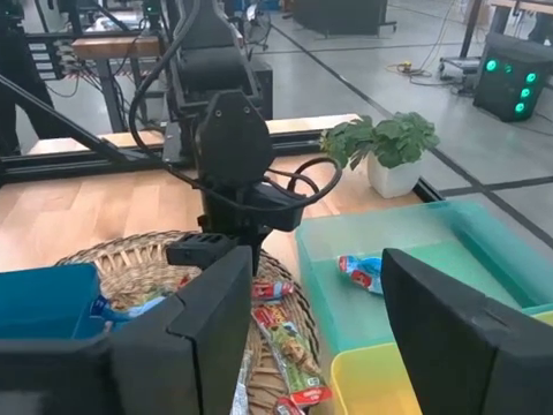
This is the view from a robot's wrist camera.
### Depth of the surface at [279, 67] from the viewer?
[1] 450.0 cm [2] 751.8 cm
1

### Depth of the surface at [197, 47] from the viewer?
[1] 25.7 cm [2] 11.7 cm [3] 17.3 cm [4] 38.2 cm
4

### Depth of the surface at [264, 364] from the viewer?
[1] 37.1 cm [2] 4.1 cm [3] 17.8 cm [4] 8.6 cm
1

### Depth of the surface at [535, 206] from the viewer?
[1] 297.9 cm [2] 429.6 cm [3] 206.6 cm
3

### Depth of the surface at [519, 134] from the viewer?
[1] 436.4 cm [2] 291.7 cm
2

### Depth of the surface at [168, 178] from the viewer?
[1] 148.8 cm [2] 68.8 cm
2

